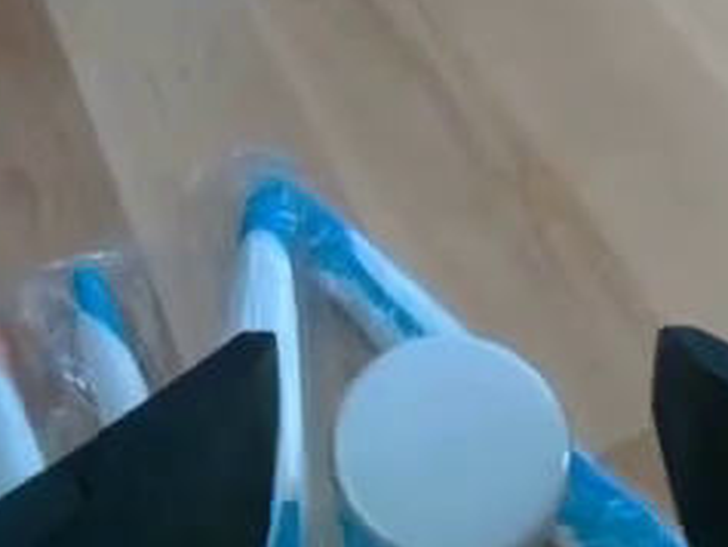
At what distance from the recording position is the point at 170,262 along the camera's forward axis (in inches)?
7.74

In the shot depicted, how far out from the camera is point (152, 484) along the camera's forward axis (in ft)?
0.234

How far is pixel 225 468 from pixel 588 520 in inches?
3.94

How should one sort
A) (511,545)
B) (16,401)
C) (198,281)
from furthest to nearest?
(198,281) > (16,401) > (511,545)

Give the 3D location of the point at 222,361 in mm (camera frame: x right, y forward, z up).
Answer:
(-13, 96, -8)

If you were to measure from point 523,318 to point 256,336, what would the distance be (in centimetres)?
9.6

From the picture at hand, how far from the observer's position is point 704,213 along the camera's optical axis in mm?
202

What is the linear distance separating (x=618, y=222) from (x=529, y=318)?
29 mm

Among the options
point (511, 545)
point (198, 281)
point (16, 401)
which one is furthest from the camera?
point (198, 281)

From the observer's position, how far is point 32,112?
217mm

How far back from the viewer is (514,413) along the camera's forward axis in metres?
0.092

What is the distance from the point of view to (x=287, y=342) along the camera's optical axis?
172mm

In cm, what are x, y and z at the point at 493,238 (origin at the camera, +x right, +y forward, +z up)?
(2.6, 19.9, 0.7)

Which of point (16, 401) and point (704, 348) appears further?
point (16, 401)

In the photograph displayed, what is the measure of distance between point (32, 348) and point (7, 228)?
0.033 meters

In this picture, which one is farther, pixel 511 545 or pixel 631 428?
pixel 631 428

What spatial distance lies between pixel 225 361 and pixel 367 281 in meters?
0.095

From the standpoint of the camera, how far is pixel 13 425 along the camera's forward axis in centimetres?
16.9

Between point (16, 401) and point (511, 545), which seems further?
point (16, 401)

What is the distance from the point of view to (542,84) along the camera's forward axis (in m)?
0.219

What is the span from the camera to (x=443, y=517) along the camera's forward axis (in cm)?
8.7

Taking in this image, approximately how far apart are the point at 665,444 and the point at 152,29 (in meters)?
0.166

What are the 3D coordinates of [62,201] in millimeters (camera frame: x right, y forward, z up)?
(-62, 205, 15)
